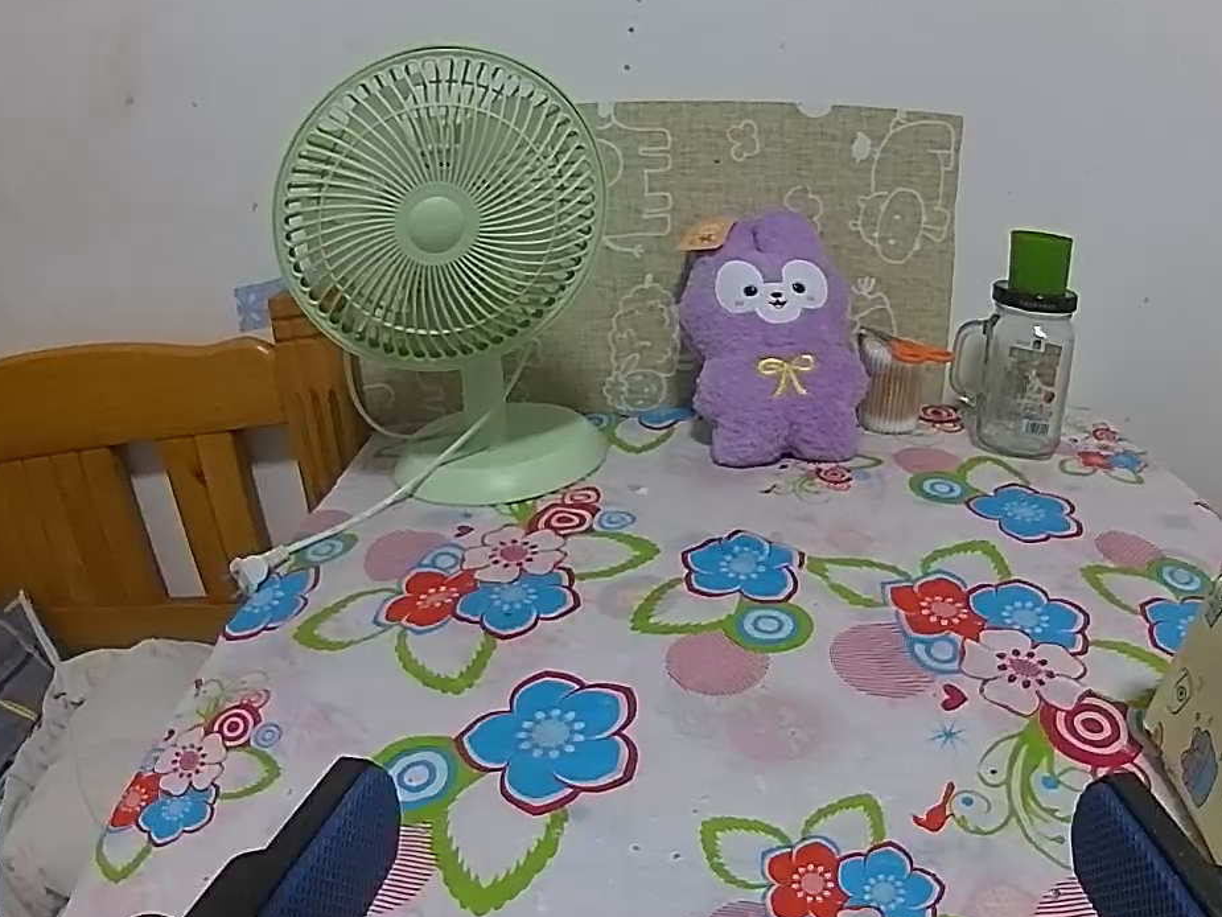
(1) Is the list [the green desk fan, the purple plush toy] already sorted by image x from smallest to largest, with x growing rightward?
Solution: yes
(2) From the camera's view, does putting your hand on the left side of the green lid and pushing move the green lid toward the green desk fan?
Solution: no
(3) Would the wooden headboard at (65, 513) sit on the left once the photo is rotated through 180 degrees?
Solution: no
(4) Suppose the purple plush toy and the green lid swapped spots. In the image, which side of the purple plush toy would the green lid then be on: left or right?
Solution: left
